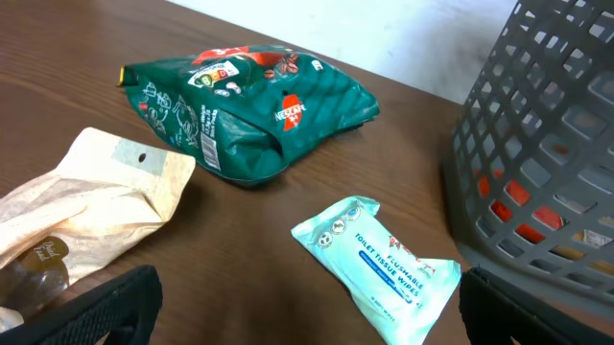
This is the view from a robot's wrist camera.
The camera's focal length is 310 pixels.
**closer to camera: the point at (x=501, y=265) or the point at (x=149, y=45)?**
The point at (x=501, y=265).

